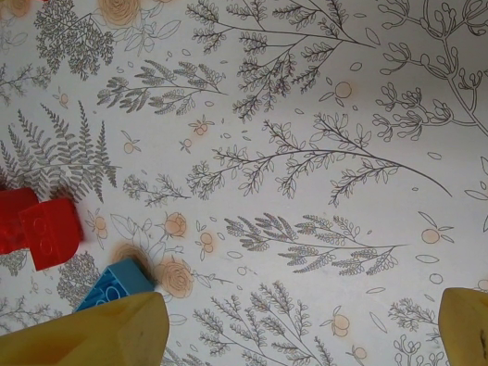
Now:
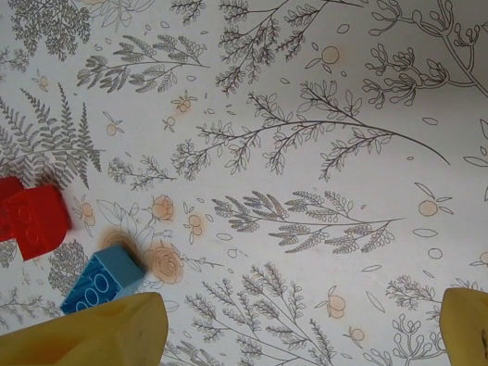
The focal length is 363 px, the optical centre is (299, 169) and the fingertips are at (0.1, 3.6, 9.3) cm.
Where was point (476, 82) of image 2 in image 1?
[478, 122]
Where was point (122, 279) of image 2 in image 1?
[133, 292]
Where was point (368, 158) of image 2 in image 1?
[375, 187]
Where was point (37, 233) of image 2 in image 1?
[51, 244]
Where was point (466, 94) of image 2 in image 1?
[468, 133]
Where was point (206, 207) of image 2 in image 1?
[218, 225]
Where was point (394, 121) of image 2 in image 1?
[401, 154]
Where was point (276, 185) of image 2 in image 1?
[287, 208]
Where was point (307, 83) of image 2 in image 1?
[321, 115]
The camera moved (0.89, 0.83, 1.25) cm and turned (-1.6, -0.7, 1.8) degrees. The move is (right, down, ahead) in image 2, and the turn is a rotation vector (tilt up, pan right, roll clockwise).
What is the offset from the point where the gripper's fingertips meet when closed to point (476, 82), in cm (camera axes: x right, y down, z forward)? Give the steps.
Match in image 1: (478, 122)
Lens distortion: small
Without the rotation = (478, 122) rotated by (1.6, 0.7, -1.8) degrees = (483, 106)
Shift in y = 106 - 82 = 24 px
Pixels from centre = 106 - 169 = -63 px
Depth = (focal length · move down - pixels from centre · move ahead) / shift = (363 · 0.83 - (-63) · 1.25) / 24 = (301.29 - (-78.75)) / 24 = 380.04 / 24 = 15.8 cm
Right of the camera = (x - centre x) · depth / focal length = (476 - 299) · 15.8 / 363 = 7.7 cm
Down from the camera = (y - centre y) · depth / focal length = (82 - 169) · 15.8 / 363 = -3.8 cm
Offset = (right, down, depth) - fingertips = (7.7, -3.8, 15.8) - (0.1, 3.6, 9.3) = (7.6, -7.4, 6.5) cm
Between the fingers? no
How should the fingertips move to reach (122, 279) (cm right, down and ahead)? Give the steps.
Match in image 1: (133, 292)
Lens distortion: small
Without the rotation = (133, 292) rotated by (1.6, 0.7, -1.8) degrees = (144, 285)
Shift in x = 144 - 122 = 22 px
Pixels from centre = 144 - 299 = -155 px
Depth = (focal length · move right - pixels from centre · move ahead) / shift = (363 · 0.89 - (-155) · 1.25) / 22 = (323.07 - (-193.75)) / 22 = 516.82 / 22 = 23.5 cm
Right of the camera ≈ -11.6 cm
Down from the camera ≈ 7.2 cm
Offset = (right, down, depth) - fingertips = (-11.6, 7.2, 23.5) - (0.1, 3.6, 9.3) = (-11.7, 3.6, 14.2) cm
Between the fingers? no
